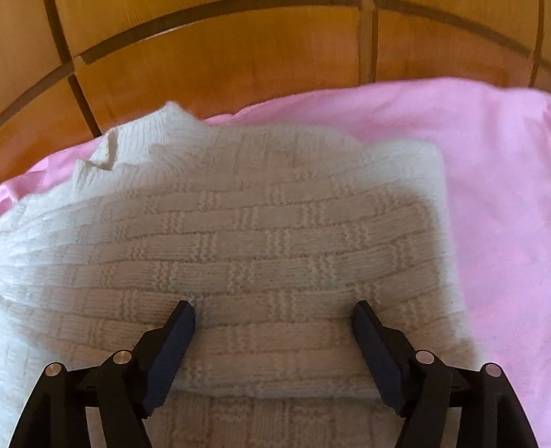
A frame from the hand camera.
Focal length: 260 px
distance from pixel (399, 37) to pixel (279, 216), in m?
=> 0.307 m
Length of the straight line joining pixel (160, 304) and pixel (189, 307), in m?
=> 0.016 m
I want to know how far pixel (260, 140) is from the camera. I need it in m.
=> 0.171 m
